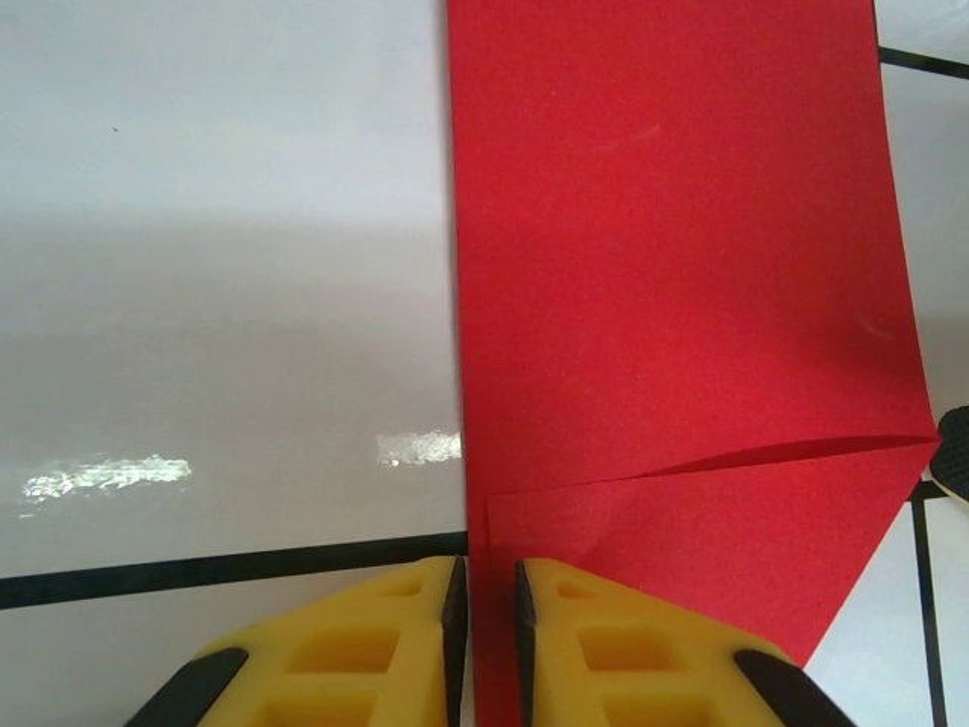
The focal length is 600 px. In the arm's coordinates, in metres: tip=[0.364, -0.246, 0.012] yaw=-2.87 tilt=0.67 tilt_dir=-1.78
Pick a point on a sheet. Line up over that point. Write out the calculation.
Sheet: at (680, 274)
Spot straight below the gripper: (488, 583)
Gap right in the picture ≈ 0.038 m
Gap up in the picture ≈ 0.054 m
Picture right, in the arm's axes = (cos(yaw), sin(yaw)) = (cos(-2.87), sin(-2.87)) = (-0.963, -0.268)
Picture up, in the arm's axes = (-sin(yaw), cos(yaw)) = (0.268, -0.963)
Move = gap right · picture right + gap up · picture up = 0.038 · (-0.963, -0.268) + 0.054 · (0.268, -0.963) = (-0.022, -0.062) m
Goal = tip + move = (0.364, -0.246) + (-0.022, -0.062) = (0.342, -0.308) m
Length of the move = √((-0.022)² + (-0.062)²) = 0.066 m
Lined up before moving (within 0.02 m)? 0.066 ≥ 0.02, so no
